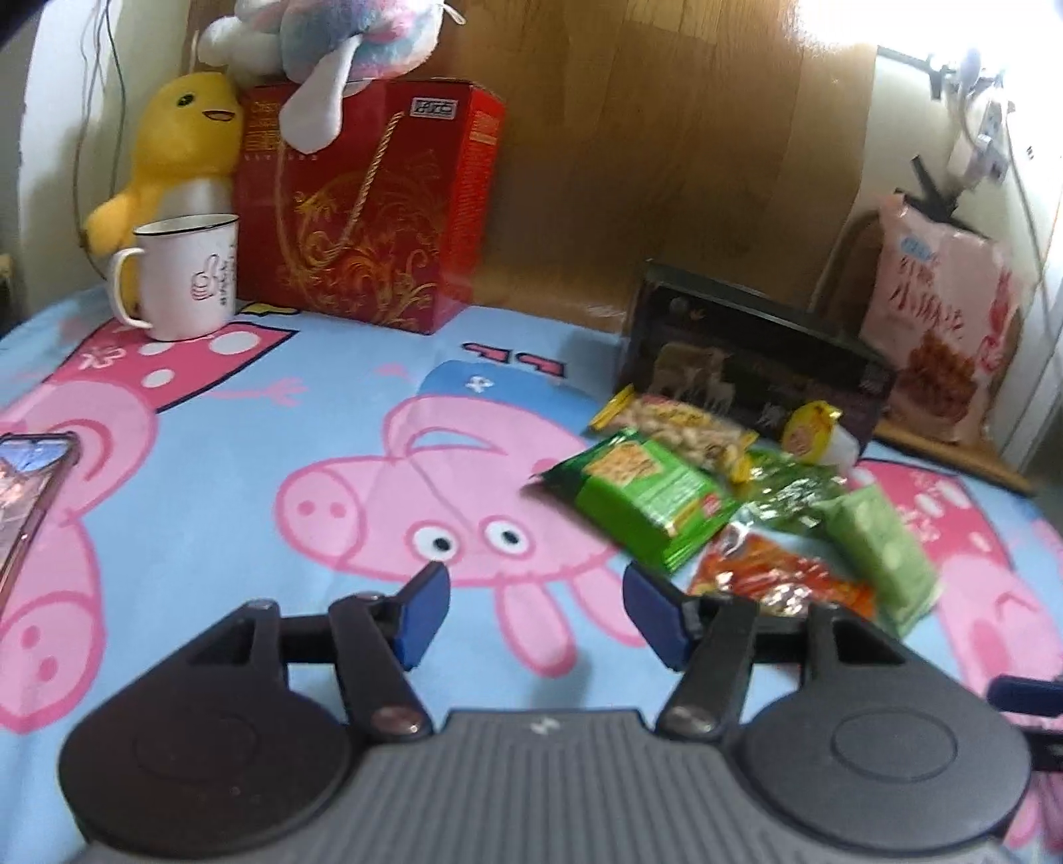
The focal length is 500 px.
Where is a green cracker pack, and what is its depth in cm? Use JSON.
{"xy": [629, 484], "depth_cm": 22.0}
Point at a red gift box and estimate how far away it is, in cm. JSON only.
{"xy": [367, 229], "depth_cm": 33.1}
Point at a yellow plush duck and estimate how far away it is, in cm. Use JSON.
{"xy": [186, 154], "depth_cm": 26.2}
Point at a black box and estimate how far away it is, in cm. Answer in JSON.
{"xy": [717, 346], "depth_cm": 30.5}
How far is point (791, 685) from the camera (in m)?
0.161
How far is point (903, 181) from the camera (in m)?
0.382
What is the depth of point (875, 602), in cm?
19.7
